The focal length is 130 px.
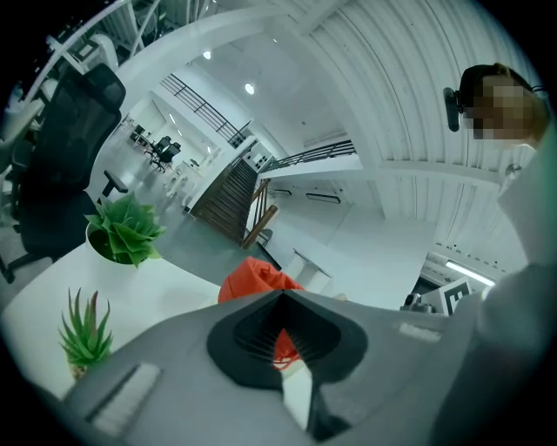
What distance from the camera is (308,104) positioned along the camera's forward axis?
321.8cm

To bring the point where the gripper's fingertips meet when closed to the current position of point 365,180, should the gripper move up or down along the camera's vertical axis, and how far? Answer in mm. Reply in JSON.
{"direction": "up", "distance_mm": 896}

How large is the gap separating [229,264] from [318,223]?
2.312 metres

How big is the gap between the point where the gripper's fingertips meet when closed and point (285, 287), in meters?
0.178

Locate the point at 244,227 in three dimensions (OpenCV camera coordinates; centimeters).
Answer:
(-90.6, 7.3, 331.9)

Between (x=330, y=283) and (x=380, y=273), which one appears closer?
(x=380, y=273)

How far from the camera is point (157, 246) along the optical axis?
43.17 inches

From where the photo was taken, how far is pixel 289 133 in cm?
482.6

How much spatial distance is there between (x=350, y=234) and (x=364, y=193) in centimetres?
92.3

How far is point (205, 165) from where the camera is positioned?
8.548 ft

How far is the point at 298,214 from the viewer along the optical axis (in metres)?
3.910

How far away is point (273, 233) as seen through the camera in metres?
4.142

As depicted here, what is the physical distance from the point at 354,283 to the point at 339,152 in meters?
2.837

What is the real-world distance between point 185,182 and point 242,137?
398.0 cm

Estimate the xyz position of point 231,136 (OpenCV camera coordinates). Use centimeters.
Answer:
(-208.4, -377.2, 477.4)

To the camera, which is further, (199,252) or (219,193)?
(219,193)

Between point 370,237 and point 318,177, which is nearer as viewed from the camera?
point 370,237

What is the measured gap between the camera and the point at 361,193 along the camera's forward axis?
2523 millimetres

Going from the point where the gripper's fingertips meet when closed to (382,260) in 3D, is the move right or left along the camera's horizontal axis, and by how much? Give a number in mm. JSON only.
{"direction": "right", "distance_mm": 1800}

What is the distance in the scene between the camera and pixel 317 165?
8.821 feet

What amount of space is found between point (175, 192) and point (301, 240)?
3105 mm

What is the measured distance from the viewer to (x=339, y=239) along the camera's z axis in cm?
268.9

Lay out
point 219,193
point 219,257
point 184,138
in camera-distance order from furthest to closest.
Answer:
point 184,138
point 219,193
point 219,257

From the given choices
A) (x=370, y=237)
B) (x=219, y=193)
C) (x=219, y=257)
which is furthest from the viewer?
(x=219, y=193)

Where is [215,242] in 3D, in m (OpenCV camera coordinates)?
(-1.198, 0.327, 2.278)

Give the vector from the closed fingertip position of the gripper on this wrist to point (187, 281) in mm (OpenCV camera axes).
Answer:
(-256, 99, 184)

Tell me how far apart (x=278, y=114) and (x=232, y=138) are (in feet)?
7.008
